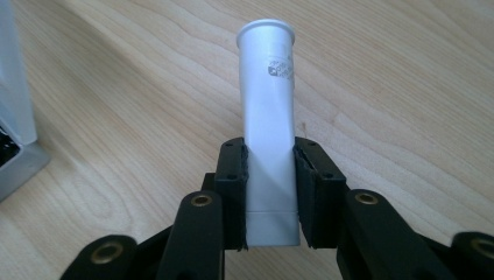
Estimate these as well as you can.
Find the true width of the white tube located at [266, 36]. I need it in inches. Looks like 0.7 inches.
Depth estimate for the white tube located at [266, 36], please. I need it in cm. Estimated at 8.7 centimetres.
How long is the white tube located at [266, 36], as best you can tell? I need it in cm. Somewhere around 7.6 centimetres.
